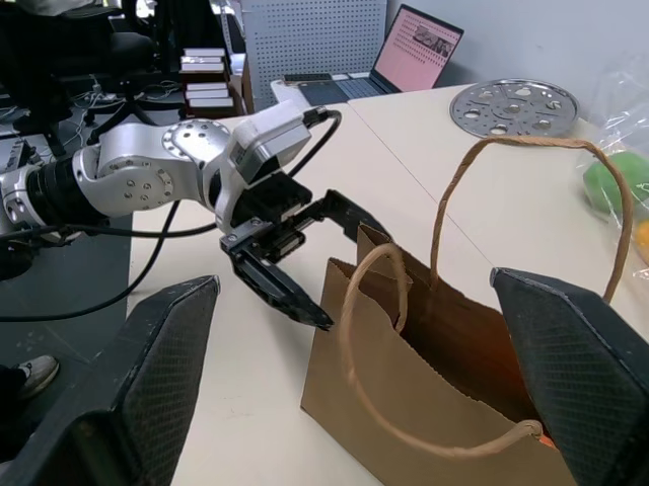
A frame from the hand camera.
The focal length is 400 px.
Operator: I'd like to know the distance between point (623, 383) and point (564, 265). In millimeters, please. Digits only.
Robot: 446
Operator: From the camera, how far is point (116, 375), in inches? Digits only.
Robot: 2.4
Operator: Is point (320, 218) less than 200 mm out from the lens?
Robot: no
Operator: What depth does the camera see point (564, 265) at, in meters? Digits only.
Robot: 0.445
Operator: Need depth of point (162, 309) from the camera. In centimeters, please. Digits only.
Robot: 7.6
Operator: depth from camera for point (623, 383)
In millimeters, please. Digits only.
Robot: 61
